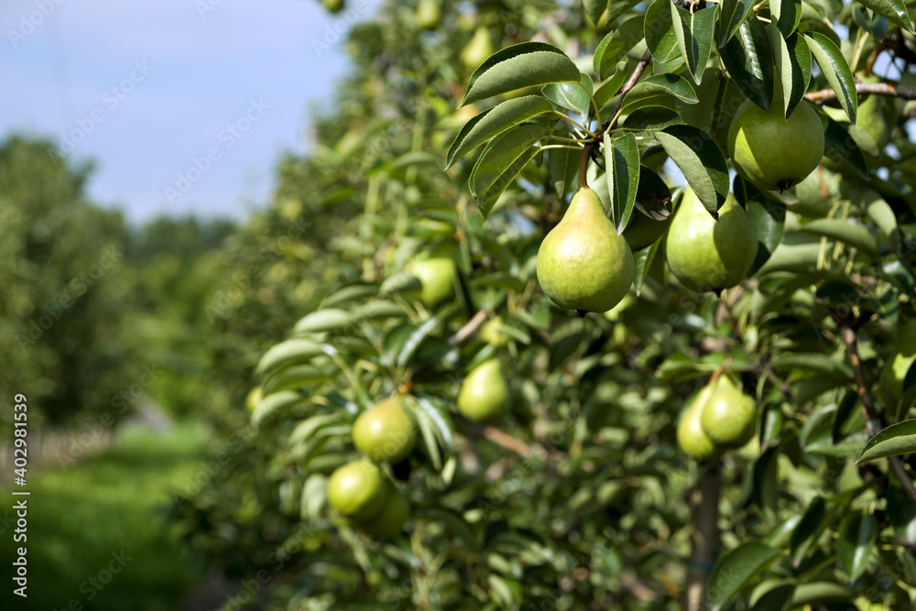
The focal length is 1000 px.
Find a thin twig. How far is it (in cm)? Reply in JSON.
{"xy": [628, 87], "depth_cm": 73.7}
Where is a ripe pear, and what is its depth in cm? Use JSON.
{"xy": [585, 258], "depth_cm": 70.7}
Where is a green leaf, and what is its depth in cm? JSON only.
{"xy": [519, 70], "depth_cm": 72.4}
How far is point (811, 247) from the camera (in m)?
0.980
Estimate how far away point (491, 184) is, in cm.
77.3
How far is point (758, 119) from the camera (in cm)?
73.8
